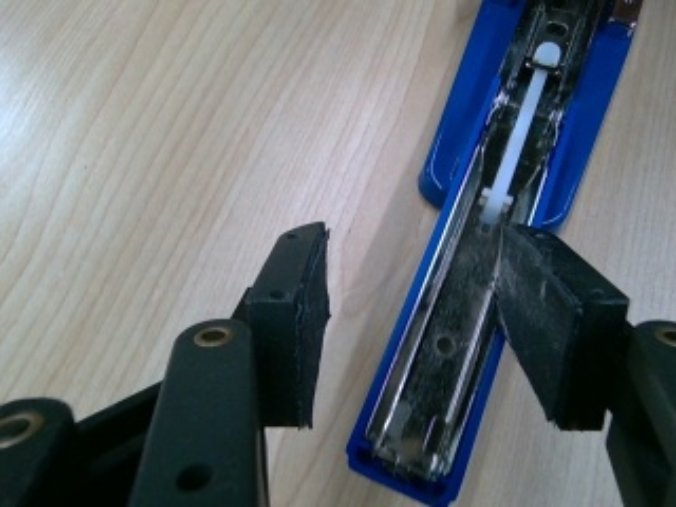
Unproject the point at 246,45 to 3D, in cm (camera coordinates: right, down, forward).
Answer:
(-3.6, -8.3, 18.6)

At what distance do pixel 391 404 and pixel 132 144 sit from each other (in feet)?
0.445

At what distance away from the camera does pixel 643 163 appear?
0.500 ft

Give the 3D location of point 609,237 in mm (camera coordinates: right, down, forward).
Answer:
(89, -5, 144)

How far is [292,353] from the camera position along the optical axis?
74 millimetres

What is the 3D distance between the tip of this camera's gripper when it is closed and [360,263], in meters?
0.040

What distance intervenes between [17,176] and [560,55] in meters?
0.189

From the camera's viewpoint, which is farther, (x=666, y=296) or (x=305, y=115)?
(x=305, y=115)

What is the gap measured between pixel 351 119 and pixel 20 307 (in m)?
0.128

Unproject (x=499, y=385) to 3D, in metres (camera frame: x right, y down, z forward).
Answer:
(0.048, 0.039, 0.132)

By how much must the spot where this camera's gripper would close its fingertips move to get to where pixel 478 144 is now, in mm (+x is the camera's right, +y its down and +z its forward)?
(22, -32, 15)

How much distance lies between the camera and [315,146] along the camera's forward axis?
0.545 feet

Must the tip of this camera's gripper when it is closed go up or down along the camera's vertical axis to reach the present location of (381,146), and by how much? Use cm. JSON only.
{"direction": "up", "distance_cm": 4.0}

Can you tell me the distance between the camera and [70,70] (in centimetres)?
18.8

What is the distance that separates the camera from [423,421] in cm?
9.7

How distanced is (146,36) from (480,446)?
0.644 ft

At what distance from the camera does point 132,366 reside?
0.144 metres

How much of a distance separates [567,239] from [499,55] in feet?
0.225

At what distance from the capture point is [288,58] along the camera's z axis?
0.596ft

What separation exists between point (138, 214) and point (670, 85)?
0.654ft

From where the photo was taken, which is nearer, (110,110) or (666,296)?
(666,296)

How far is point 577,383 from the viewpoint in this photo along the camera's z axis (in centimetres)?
6.9

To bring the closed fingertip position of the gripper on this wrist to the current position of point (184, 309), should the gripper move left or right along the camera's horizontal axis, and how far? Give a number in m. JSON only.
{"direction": "left", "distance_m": 0.066}

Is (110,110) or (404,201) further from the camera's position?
(110,110)

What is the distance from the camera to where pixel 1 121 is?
0.182 m
